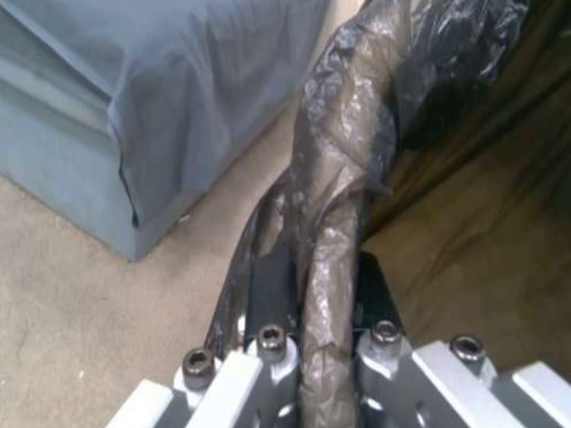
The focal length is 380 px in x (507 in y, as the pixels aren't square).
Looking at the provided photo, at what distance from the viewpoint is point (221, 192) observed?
75.9cm

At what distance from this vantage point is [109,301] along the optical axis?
546 millimetres

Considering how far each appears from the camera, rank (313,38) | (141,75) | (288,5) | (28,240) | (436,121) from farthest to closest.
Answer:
1. (313,38)
2. (288,5)
3. (28,240)
4. (141,75)
5. (436,121)

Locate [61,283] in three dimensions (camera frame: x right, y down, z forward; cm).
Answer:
(-33.4, 7.8, 54.6)

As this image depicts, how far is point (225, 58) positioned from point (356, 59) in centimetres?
45.2

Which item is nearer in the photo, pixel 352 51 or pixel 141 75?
pixel 352 51

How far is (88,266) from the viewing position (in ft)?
1.889

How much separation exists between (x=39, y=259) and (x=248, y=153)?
0.448 m

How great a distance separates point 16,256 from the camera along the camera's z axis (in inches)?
21.93

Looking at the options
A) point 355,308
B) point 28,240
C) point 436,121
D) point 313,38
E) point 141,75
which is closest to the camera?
point 355,308

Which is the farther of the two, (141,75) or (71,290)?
(71,290)

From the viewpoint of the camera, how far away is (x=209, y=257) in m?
0.646

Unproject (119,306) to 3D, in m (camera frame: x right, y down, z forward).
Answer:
(-0.247, 0.103, 0.547)

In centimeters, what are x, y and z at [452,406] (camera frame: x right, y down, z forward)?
(3.3, 2.8, 7.3)

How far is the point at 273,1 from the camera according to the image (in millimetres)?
659

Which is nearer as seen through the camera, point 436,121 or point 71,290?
point 436,121

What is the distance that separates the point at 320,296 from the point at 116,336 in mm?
495

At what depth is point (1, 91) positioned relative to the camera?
530mm

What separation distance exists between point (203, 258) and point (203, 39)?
28.0 centimetres

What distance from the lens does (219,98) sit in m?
0.542

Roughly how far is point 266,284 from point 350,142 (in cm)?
4.1

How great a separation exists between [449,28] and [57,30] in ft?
1.381

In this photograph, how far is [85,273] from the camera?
56.7cm
